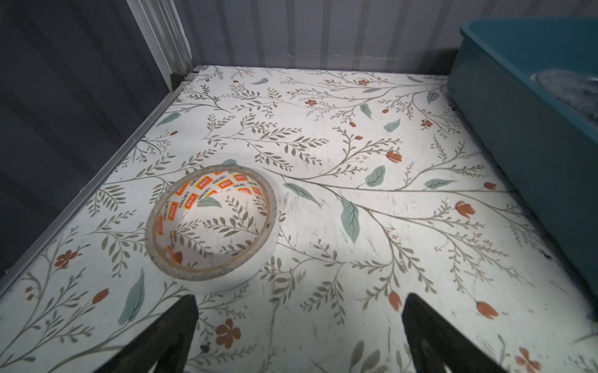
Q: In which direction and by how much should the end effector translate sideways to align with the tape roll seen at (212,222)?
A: 0.070 m left
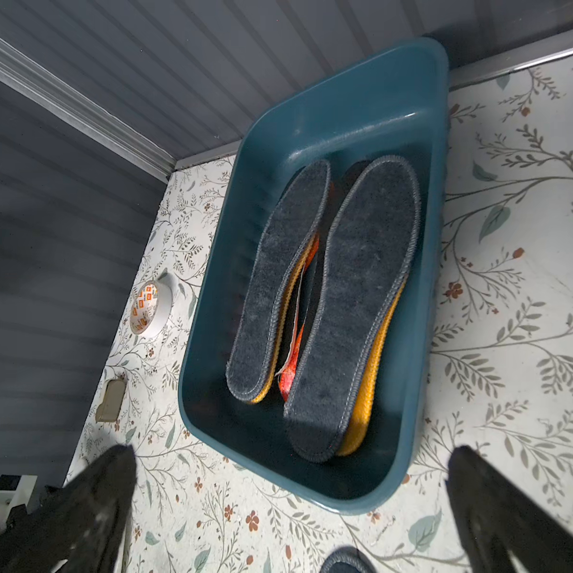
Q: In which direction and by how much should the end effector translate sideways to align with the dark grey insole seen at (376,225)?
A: 0.071 m right
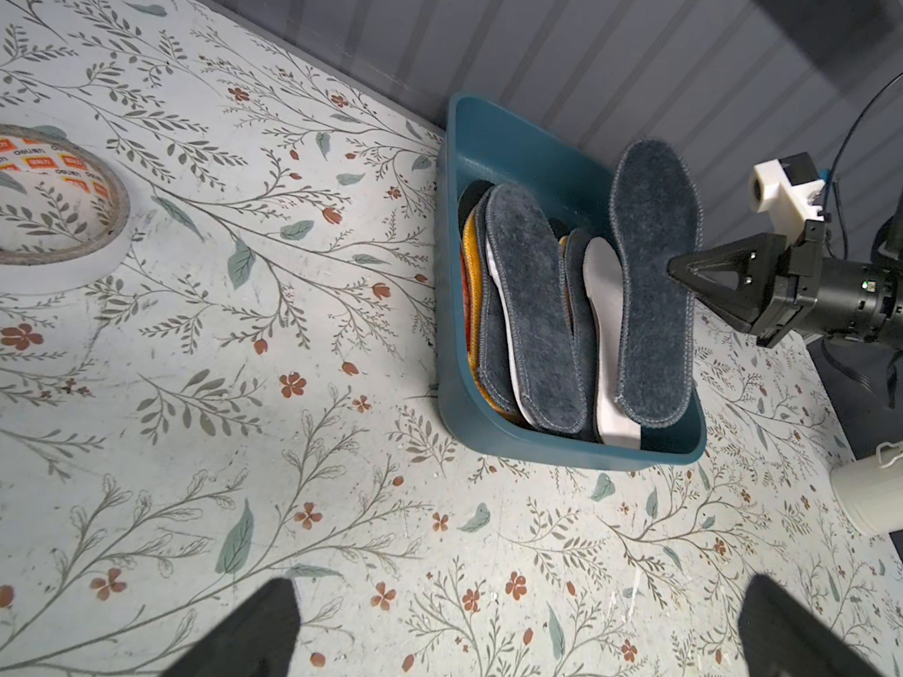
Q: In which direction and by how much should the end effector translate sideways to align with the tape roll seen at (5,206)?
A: 0.285 m left
